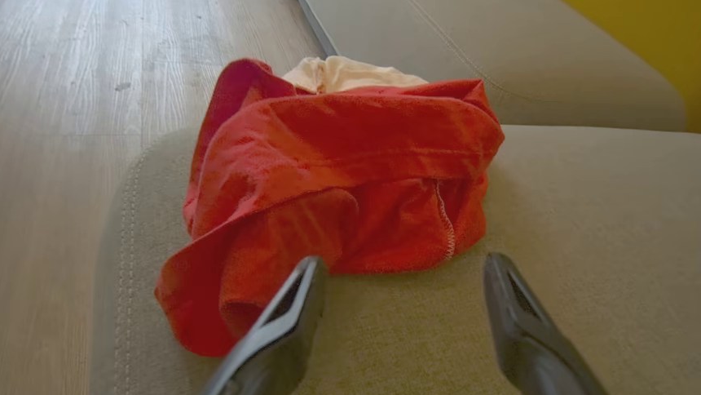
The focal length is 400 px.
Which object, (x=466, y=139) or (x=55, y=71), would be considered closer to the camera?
(x=466, y=139)

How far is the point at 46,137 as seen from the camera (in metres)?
0.786

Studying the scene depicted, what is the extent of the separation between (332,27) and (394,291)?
94.8cm

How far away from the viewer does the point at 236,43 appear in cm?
117.2

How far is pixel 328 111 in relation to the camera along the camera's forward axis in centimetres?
20.8

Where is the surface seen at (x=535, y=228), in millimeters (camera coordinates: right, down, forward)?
(134, 23, 279)

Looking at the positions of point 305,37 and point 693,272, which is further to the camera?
point 305,37

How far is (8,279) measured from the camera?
58.3 centimetres

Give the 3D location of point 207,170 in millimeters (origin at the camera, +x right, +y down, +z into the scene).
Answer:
(-66, -13, 199)

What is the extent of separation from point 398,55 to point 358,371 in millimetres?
632

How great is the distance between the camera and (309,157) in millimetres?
203

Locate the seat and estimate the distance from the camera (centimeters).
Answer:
(613, 276), 25.7 centimeters

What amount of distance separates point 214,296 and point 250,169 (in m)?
0.061

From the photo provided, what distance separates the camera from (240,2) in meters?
1.374

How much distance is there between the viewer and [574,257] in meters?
0.263

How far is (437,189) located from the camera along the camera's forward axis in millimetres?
228

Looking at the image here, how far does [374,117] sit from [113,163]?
2.313ft

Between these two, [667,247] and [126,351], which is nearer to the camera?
[126,351]
